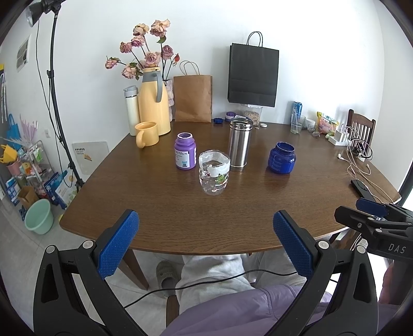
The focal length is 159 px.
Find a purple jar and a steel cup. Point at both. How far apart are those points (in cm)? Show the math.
Purple jar: at (185, 151), depth ≈ 43.3 cm
Steel cup: at (240, 144), depth ≈ 42.1 cm
Difference across the image ≈ 14.9 cm
Depth difference = 43.3 − 42.1 = 1.2 cm
Total distance = √(difference across the image² + depth difference²) = √(14.9² + 1.2²) = 14.9 cm
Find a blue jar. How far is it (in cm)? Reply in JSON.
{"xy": [281, 157], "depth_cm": 43.4}
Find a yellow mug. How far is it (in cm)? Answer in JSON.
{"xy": [146, 134], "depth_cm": 55.8}
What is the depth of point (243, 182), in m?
0.42
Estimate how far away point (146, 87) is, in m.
0.56
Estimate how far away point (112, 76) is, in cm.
74.2
